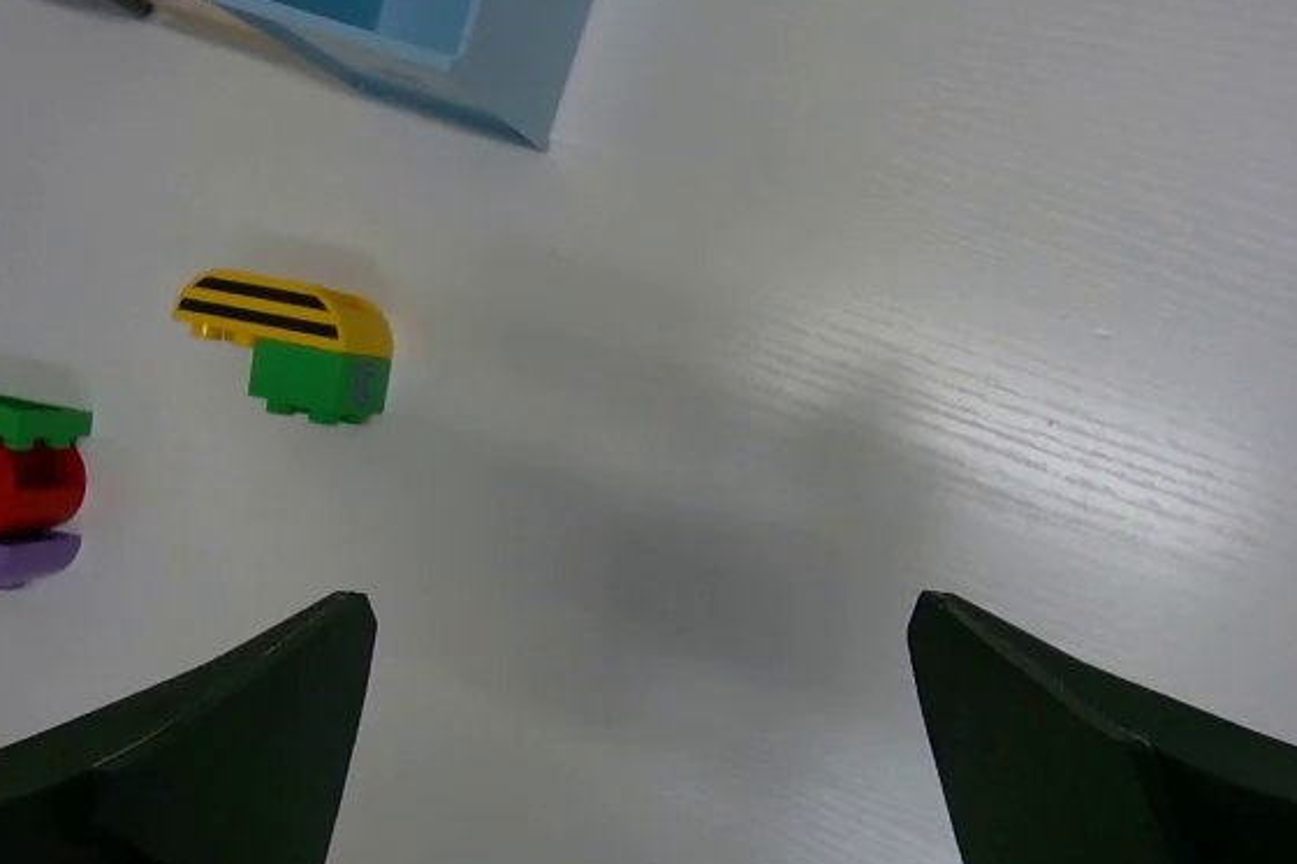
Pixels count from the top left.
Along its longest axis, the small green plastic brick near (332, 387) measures 0.042 m.
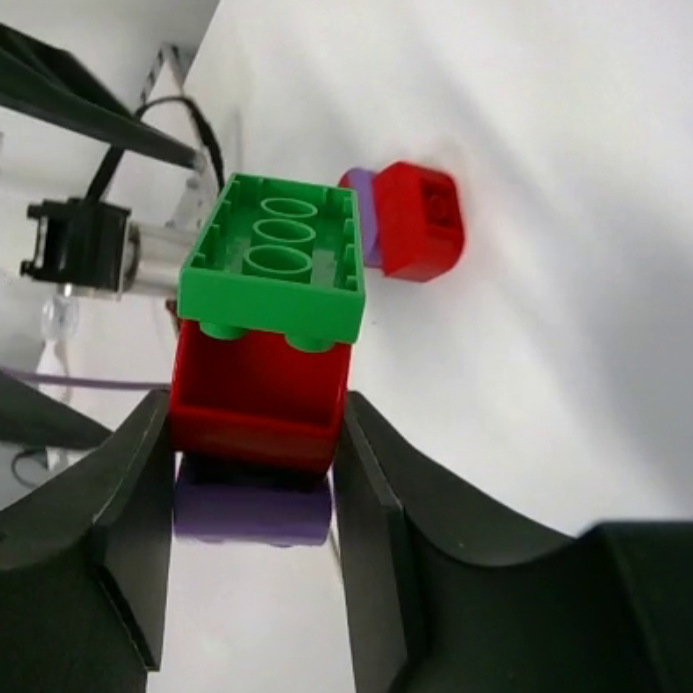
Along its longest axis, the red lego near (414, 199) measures 0.065 m.
